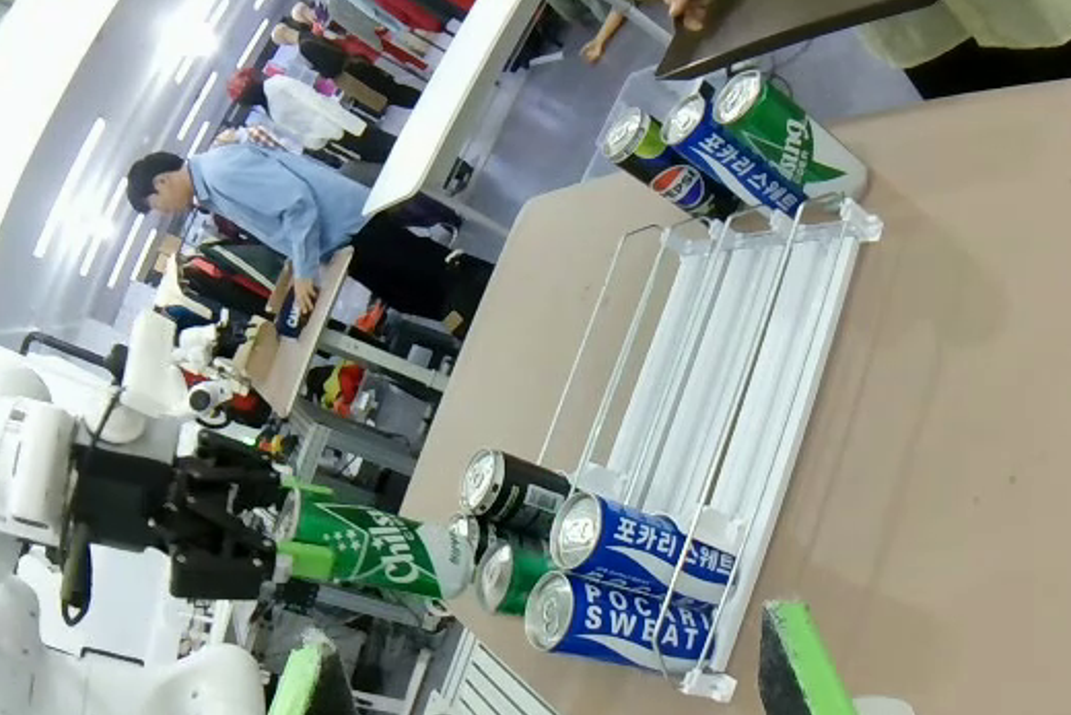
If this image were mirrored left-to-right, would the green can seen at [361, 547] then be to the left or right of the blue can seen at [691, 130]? right
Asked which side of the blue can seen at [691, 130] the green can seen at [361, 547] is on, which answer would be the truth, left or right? left
